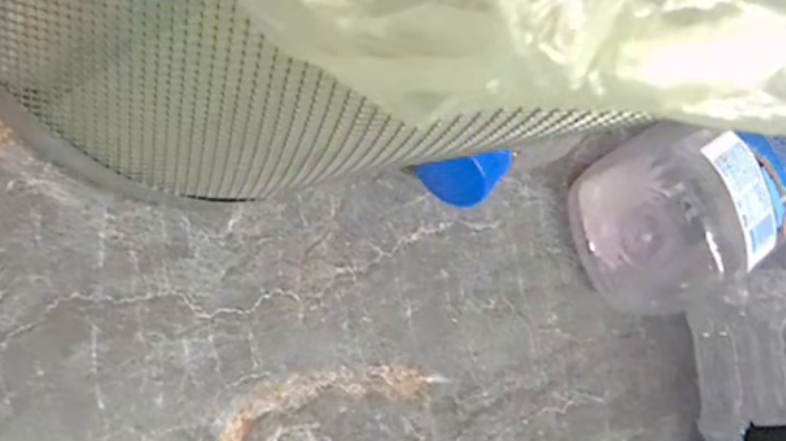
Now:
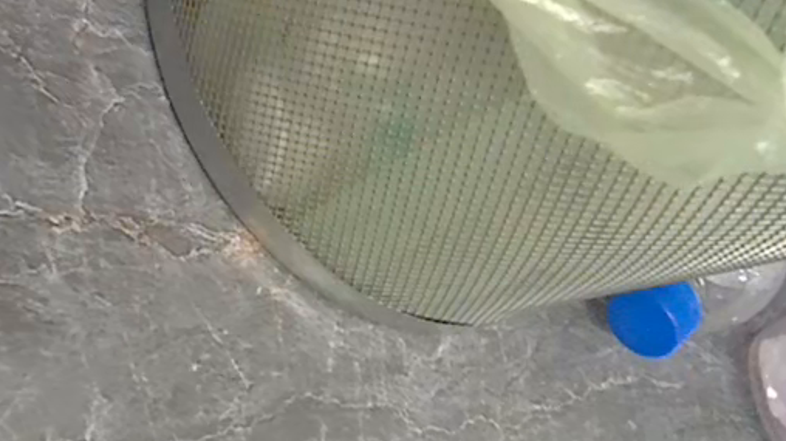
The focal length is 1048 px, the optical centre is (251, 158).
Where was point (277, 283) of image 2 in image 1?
[34, 174]
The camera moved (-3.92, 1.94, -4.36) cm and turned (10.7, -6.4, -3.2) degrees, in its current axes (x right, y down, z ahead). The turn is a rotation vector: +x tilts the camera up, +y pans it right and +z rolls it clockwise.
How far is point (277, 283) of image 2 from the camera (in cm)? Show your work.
Same point in image 1: (34, 174)
Lens distortion: small
Corrected for the turn = (34, 174) rotated by (-10.7, 6.4, 3.2) degrees = (145, 362)
Parallax in x = 145 − 277 = -132 px
Pixels from centre = 145 − 251 = -106 px
Depth = (focal length × move right − pixels from centre × move ahead) / parallax = (1048 × (-3.92) − (-106) × (-4.36)) / (-132) = (-4108.16 − 462.16) / (-132) = -4570.32 / (-132) = 34.6 cm
